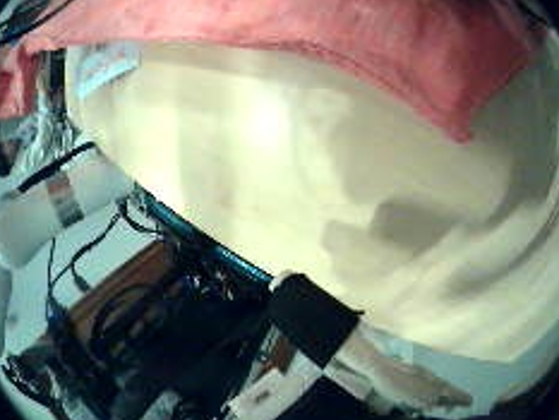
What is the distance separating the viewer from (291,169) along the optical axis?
0.099m

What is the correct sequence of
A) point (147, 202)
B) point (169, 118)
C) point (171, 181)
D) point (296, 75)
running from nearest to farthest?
point (296, 75), point (169, 118), point (171, 181), point (147, 202)

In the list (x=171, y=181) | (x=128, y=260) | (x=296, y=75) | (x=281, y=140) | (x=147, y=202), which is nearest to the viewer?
(x=296, y=75)

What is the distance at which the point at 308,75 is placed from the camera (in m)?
0.070

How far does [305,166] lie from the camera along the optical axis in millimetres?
94

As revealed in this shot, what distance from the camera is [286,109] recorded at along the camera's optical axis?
8.2 cm

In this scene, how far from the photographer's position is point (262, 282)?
0.269 metres

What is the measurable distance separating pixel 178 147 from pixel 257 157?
76 mm

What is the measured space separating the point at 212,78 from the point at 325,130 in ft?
0.246

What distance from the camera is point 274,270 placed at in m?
0.152

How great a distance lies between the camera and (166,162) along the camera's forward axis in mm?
146

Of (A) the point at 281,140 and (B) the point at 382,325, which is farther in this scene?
(B) the point at 382,325

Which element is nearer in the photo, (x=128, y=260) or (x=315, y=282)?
(x=315, y=282)

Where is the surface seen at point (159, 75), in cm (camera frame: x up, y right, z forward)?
(10.4, -9.3, 10.1)

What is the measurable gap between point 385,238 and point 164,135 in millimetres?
182

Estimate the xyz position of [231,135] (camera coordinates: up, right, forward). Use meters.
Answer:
(0.046, -0.029, 0.104)

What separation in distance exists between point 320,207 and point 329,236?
21 mm

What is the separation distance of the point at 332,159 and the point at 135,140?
20.3cm

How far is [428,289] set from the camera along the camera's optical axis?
3.81 inches

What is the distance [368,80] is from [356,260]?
0.101 m

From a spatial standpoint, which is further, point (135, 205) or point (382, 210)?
point (135, 205)

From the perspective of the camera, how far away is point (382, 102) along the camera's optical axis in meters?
0.063

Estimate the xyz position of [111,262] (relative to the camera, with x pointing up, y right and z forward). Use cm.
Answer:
(-48.0, -143.4, 115.1)
